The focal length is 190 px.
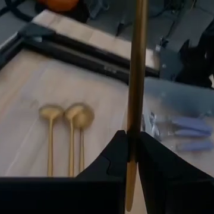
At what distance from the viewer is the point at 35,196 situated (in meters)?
0.035

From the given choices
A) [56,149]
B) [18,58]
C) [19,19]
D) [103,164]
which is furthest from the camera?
[19,19]

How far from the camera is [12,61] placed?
1.232ft

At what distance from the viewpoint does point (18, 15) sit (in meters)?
2.010

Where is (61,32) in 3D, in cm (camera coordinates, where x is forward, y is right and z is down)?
(48.3, -11.2, -18.4)

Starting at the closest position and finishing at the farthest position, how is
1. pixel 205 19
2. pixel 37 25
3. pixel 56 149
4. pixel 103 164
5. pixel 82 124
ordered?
pixel 103 164 < pixel 56 149 < pixel 82 124 < pixel 37 25 < pixel 205 19

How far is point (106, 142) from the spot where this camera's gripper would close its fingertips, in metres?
0.209

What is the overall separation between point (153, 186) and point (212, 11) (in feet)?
15.962

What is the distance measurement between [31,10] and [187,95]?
225.9 cm

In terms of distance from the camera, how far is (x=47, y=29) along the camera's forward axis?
17.32 inches

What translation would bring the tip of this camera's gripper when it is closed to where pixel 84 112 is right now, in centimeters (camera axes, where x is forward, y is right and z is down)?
(20.5, -5.2, -1.1)

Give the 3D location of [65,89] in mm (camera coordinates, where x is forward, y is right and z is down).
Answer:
(366, -77, -33)

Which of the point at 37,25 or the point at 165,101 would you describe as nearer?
the point at 165,101

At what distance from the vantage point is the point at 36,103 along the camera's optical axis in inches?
12.90

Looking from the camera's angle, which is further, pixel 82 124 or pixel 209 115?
pixel 209 115

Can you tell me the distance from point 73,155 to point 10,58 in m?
0.232

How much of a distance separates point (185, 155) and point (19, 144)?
27.1 cm

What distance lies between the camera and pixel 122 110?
0.368m

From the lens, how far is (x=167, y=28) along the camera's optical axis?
2554 mm

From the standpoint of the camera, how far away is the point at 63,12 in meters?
2.208

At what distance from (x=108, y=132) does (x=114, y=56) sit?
20.0 cm

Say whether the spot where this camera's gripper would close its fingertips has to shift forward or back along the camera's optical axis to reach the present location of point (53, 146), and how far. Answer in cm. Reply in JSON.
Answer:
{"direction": "forward", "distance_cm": 17.6}

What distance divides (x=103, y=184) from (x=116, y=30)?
2.446 meters

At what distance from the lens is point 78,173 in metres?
0.269

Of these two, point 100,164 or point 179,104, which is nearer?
point 100,164

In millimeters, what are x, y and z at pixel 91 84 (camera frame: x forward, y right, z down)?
(391, -31, -45)

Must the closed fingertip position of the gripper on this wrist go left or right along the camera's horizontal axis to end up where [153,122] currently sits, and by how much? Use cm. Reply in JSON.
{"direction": "right", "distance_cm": 6.8}
